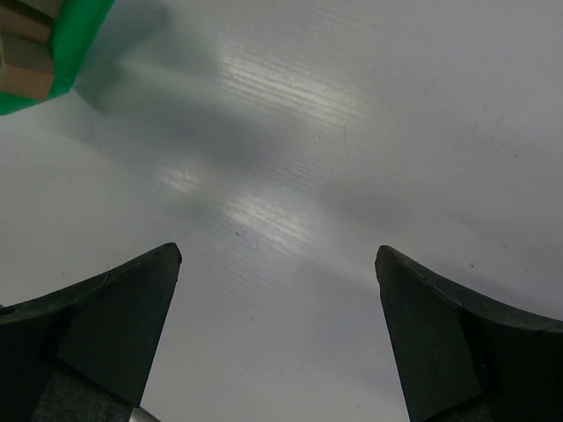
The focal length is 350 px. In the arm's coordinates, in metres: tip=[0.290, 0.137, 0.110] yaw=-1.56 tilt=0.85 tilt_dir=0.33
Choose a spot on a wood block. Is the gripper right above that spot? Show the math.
Wood block: pixel (26, 63)
Going straight down, the gripper lands at: (330, 224)
Gap right in the image ≈ -0.201 m
Gap up in the image ≈ 0.112 m
Image right, in the arm's axes = (cos(yaw), sin(yaw)) = (cos(-1.56), sin(-1.56)) = (0.011, -1.000)
Image up, in the arm's axes = (-sin(yaw), cos(yaw)) = (1.000, 0.011)
Move = gap right * image right + gap up * image up = -0.201 * (0.011, -1.000) + 0.112 * (1.000, 0.011) = (0.110, 0.202) m
Goal = tip + move = (0.290, 0.137) + (0.110, 0.202) = (0.400, 0.339) m
Length of the move = sqrt(0.110^2 + 0.202^2) = 0.230 m
Lined up (within 0.02 m)? 0.230 >= 0.02, so no
